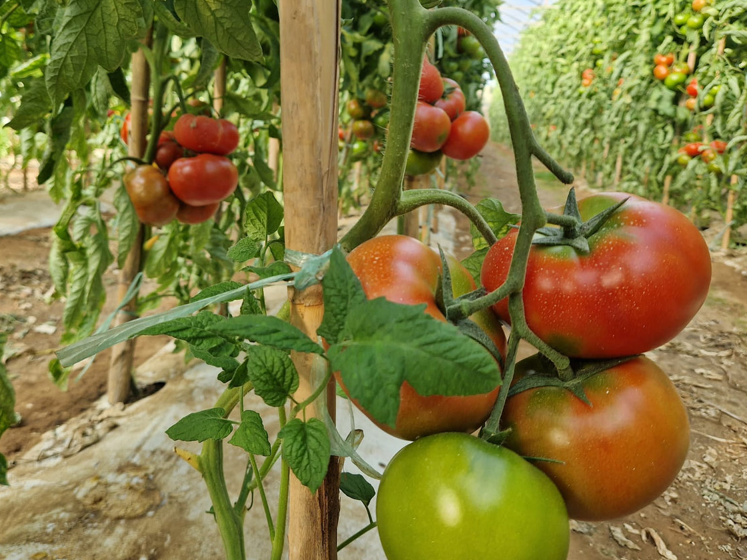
- In the real world, how wide is the tomato cluster on vine near (185, 172)? Measure in mm. Reply in plain English.
- Somewhere near 172 millimeters.
- Kindly provide the distance between the tomato cluster on vine near (185, 172) and the green leaf near (407, 357). Measure in mm. Reply in plain English.
- About 639 millimeters apart.
- Give me the width of the green leaf near (407, 357), please. Measure in mm. Reply in plain English.
- It measures about 43 millimeters.
- Tell me the distance from the camera to the green leaf near (407, 357). Measure in mm. Reply in plain English.
- 243 millimeters from the camera.
